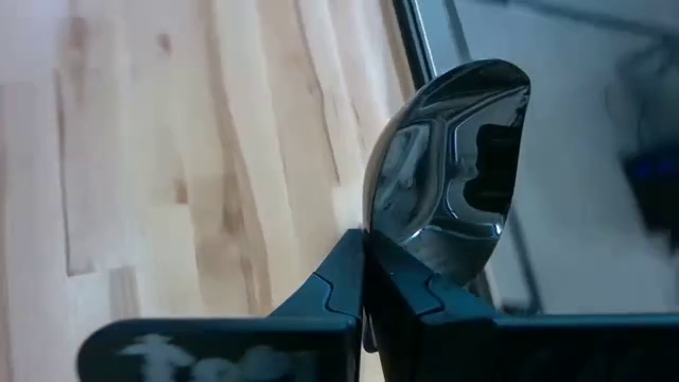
**What's the distance from my viewpoint to the point at (197,111)? Report lengths in cm. Answer in JSON.**
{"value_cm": 31.5}

**For the log: distance between the point at (632,154) and the point at (330,279)? Report lengths in cm. Answer in JSON.**
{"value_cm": 288.5}

**How long would a straight line from the point at (314,249) to the point at (649,67) be? Report lengths in cm. Answer in JSON.**
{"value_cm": 343.7}

**Depth of the point at (649,67) minus depth of the point at (68,145)? Report lengths in cm. Answer in JSON.**
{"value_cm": 232.6}

**I'd like the distance from the camera to the point at (330,279). Report lengths in cm. Answer in JSON.**
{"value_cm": 7.2}

**Order the point at (314,249) and the point at (632,154) by distance to the camera: which is closest? Answer in JSON.**
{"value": "point at (314,249)"}

**What is the distance between the camera and the point at (537,68)? Report lengths in cm. Answer in JSON.**
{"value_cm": 205.2}

